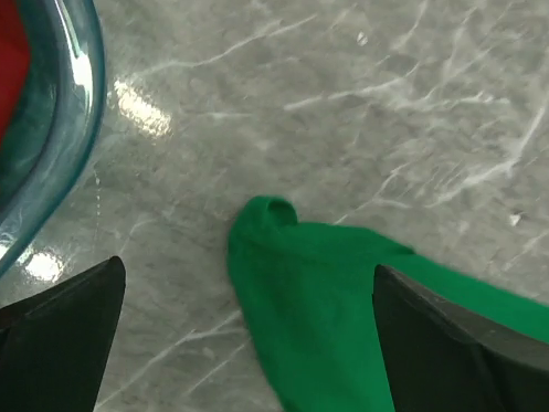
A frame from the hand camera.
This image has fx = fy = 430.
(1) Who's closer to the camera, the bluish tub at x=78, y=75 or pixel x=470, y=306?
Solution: the bluish tub at x=78, y=75
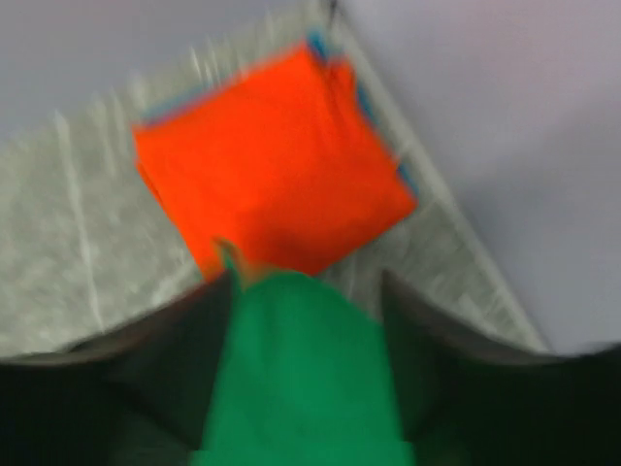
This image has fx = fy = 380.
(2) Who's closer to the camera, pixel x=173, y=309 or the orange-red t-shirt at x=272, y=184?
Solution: pixel x=173, y=309
